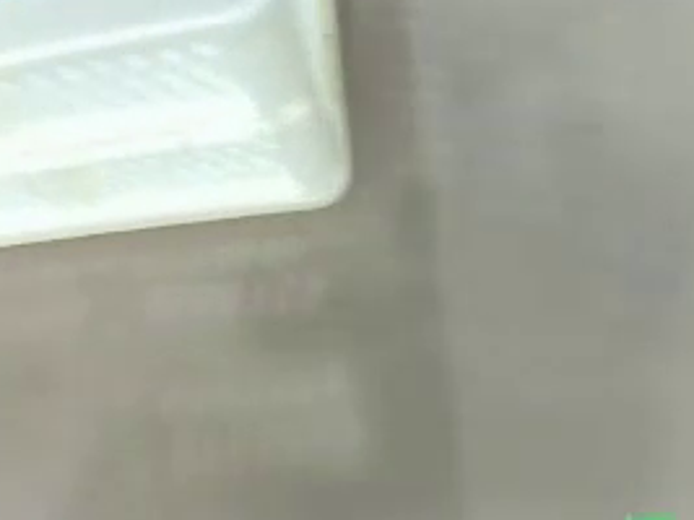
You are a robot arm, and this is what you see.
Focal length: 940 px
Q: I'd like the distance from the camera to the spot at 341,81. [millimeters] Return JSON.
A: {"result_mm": 411}
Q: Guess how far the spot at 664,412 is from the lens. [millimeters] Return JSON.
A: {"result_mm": 363}
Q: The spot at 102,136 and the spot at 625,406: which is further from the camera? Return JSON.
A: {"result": "spot at 625,406"}
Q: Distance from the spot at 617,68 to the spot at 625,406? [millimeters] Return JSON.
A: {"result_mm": 149}
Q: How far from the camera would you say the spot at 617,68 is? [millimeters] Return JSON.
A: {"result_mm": 402}
